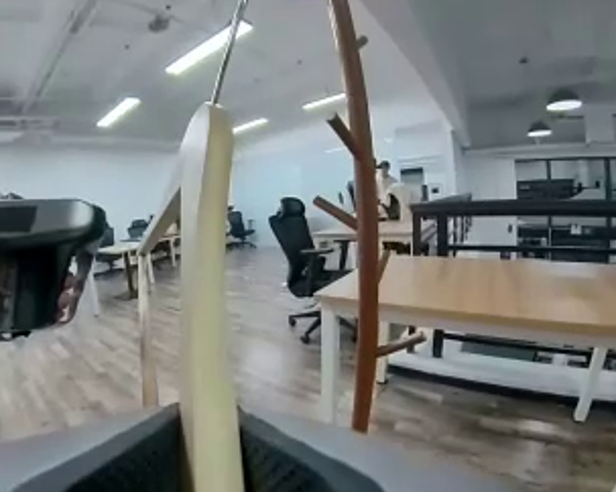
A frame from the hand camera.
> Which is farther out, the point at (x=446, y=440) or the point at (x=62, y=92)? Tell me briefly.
That would be the point at (x=62, y=92).
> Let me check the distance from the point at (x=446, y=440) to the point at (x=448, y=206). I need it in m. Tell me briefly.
Close to 1.16 m.
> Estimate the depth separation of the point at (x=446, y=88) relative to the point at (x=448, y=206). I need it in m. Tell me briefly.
Estimated 1.60 m.
